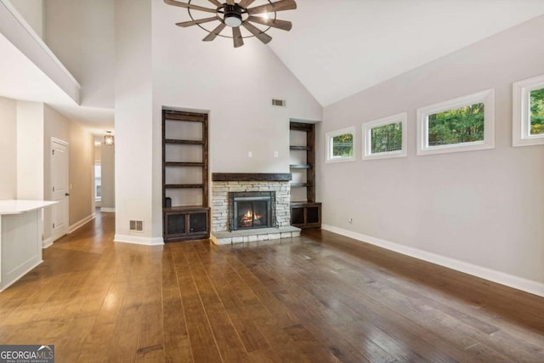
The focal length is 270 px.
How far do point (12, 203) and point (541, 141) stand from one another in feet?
22.5

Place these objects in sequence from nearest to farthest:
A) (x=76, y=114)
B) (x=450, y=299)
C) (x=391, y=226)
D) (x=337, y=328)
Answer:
(x=337, y=328) < (x=450, y=299) < (x=391, y=226) < (x=76, y=114)

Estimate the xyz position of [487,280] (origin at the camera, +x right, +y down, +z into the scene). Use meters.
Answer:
(2.76, 1.27, 3.46)

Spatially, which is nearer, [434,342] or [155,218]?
[434,342]

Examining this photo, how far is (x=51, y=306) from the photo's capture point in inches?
107

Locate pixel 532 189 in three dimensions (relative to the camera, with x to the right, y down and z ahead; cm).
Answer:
(298, 9, 309)

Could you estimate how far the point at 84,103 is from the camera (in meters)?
5.33

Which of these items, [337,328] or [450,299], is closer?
[337,328]

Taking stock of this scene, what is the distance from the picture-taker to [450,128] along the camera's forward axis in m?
4.02

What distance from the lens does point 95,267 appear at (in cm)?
394

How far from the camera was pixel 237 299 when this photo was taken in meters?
2.91

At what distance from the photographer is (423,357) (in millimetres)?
1981

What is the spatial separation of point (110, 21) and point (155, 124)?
2.38 metres

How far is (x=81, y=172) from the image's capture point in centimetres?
732

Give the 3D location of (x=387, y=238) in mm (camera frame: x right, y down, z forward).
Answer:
(2143, 1060, 5031)

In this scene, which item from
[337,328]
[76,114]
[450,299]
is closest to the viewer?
[337,328]

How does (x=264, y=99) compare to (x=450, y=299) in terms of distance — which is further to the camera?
(x=264, y=99)

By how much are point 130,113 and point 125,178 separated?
1294 mm

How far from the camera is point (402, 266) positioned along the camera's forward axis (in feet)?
13.2

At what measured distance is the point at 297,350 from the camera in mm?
2049

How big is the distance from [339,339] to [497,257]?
8.63 feet

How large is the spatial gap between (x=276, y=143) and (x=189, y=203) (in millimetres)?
2436

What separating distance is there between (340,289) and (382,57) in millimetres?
3845
